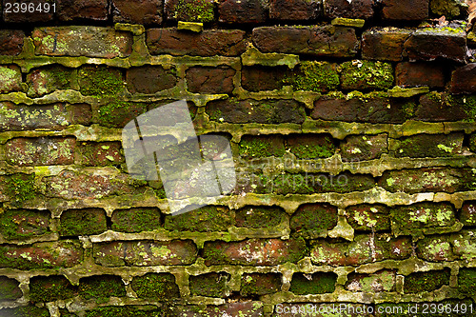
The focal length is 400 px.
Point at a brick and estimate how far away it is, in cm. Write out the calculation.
Pixel: (145, 253)
Opposite edges: (93, 254), (196, 252)
Apparent size = √((196 - 93)² + (254 - 252)²) = 103 px
True size ≈ 21.0 cm
Distance = focal length × true size / apparent size = 400 × 21.0 / 103 = 81.6 cm
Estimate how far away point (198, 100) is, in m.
0.804
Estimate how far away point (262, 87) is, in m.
0.818
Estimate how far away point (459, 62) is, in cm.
80.2
